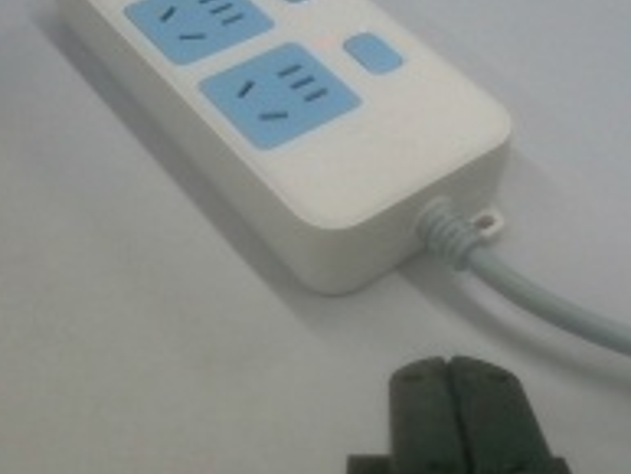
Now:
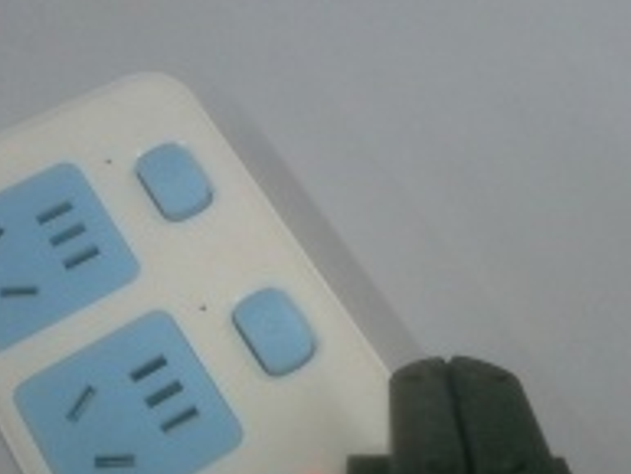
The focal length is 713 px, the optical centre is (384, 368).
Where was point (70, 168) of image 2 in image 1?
out of view
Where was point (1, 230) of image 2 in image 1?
out of view
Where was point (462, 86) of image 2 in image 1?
out of view
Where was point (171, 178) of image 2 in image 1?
out of view
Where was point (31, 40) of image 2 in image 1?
out of view
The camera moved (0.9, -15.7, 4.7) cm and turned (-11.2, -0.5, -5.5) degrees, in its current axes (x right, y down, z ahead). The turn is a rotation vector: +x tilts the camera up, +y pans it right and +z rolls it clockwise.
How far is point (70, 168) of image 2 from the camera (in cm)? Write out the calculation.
Match in image 1: out of view, so can't triangulate
Depth ≈ 15.6 cm
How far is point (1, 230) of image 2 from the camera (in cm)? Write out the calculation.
Match in image 1: out of view, so can't triangulate
Depth ≈ 15.0 cm
